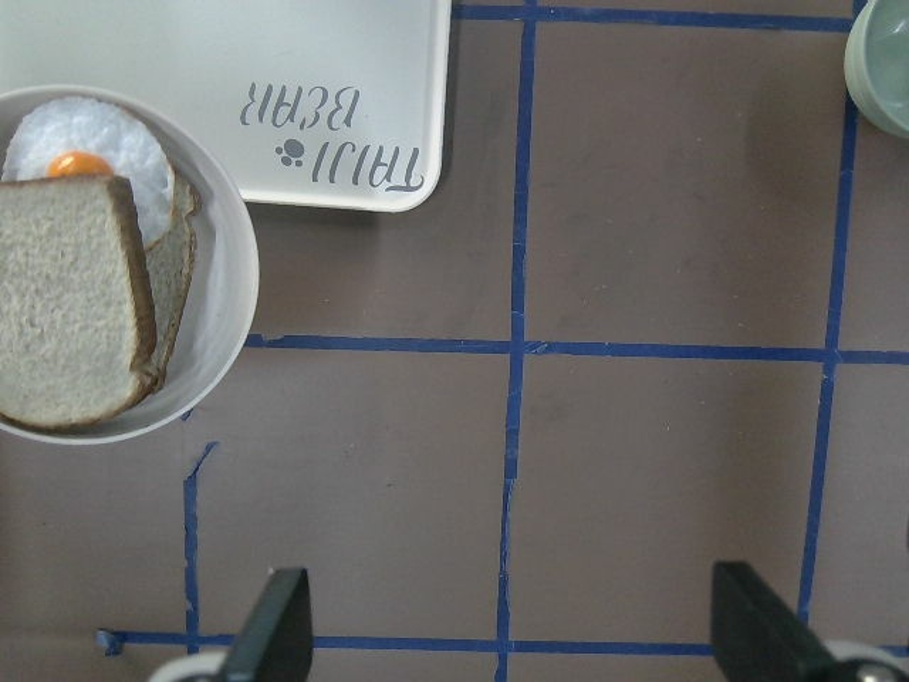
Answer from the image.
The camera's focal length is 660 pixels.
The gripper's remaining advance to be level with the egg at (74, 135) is 19.3 centimeters.
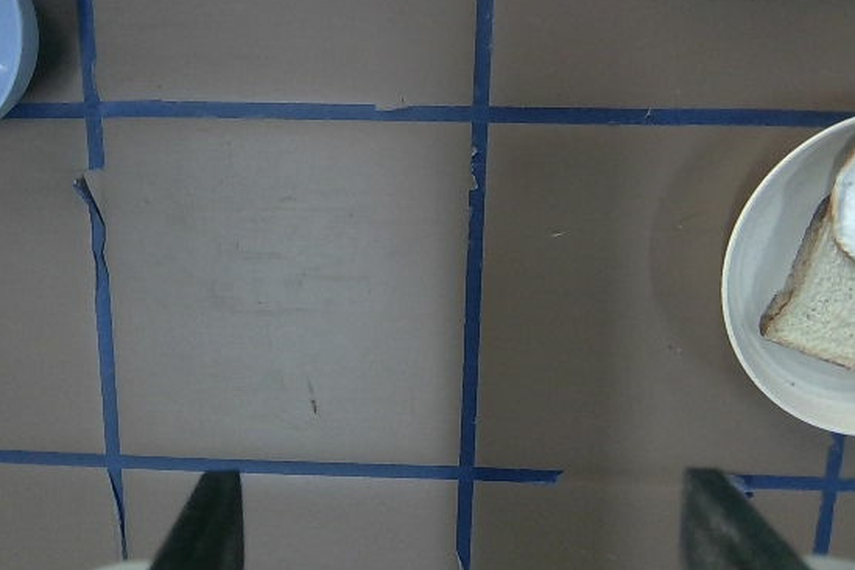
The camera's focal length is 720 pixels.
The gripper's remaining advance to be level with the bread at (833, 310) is 27.6 centimeters.
